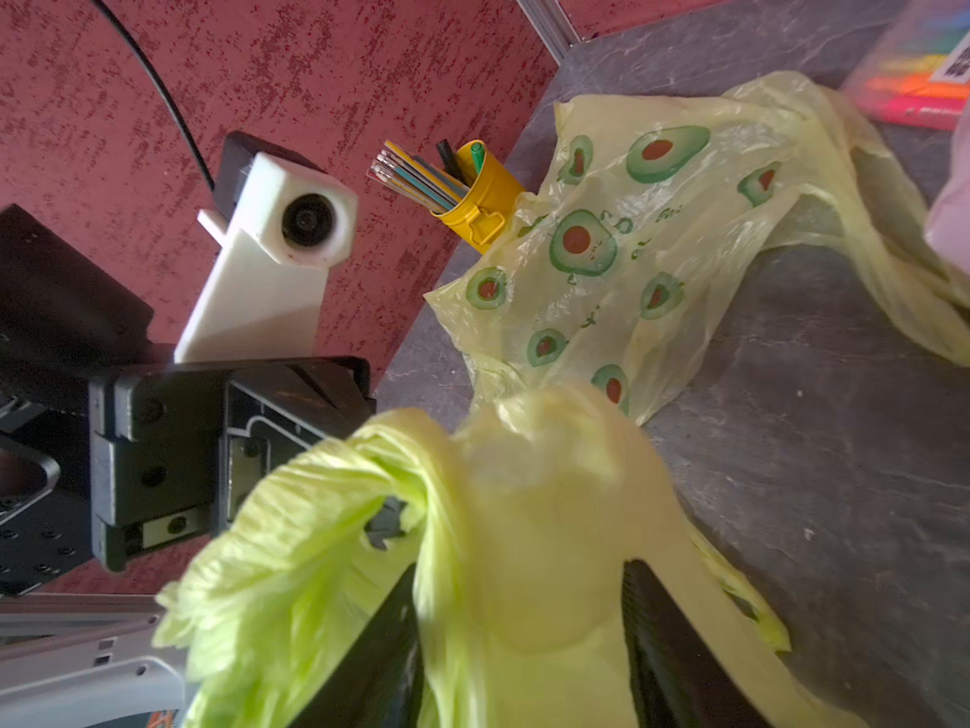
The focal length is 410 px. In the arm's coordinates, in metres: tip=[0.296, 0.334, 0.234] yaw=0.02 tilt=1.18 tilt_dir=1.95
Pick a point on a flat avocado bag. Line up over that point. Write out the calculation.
Flat avocado bag: pixel (636, 253)
Going straight down, the gripper lands at: (521, 589)
Offset right in the picture ≈ -0.021 m, ignoring height (the point only appears right of the landing spot because of the viewpoint)
Offset up in the picture ≈ 0.267 m
Picture right, in the arm's axes = (cos(yaw), sin(yaw)) = (cos(0.02), sin(0.02)) = (1.000, 0.020)
Picture up, in the arm's axes = (-sin(yaw), cos(yaw)) = (-0.020, 1.000)
Move = offset right * picture right + offset up * picture up = -0.021 * (1.000, 0.020) + 0.267 * (-0.020, 1.000) = (-0.026, 0.267) m
New position = tip + move = (0.296, 0.334) + (-0.026, 0.267) = (0.270, 0.601) m
Distance to move = sqrt((-0.026)^2 + 0.267^2) = 0.268 m
Lined up before the move (within 0.02 m)? 0.268 >= 0.02, so no
